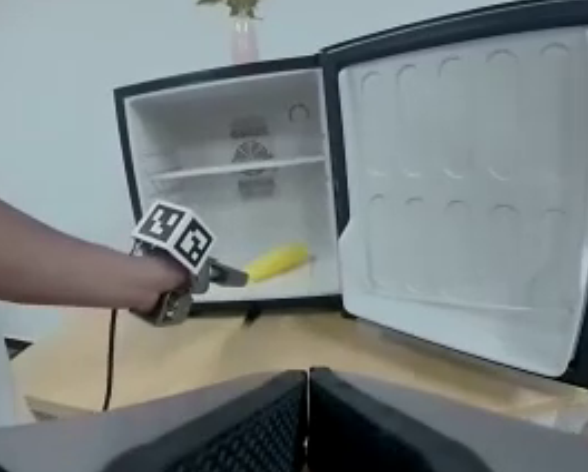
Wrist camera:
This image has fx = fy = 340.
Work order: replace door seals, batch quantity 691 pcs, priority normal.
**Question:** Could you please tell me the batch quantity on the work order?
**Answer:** The batch quantity is 691 pcs.

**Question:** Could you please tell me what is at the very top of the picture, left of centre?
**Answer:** A pinkish vase with a plant.

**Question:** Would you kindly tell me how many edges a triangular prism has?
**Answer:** Nine edges.

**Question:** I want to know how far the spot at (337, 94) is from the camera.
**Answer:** The spot at (337, 94) is at a depth of 0.469 m.

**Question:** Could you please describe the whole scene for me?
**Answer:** A small fridge with a dark frame and white interior stands open on a light wooden surface. An arm reaches in from the left, with a device bearing black-and-white square markers near the hand, towards a long yellow object on the fridge floor. A vase with a plant sits on top, against a pale wall.

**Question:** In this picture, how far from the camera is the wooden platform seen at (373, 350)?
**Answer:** From the lens, the wooden platform seen at (373, 350) is about 0.529 m away.

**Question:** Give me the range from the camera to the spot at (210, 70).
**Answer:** The picture puts the spot at (210, 70) at a depth of 0.533 m.

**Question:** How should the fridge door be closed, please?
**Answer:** Swing it shut gently, once the arm is clear.

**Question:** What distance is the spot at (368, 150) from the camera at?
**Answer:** Along the camera's viewing axis, the spot at (368, 150) is 0.469 m out.

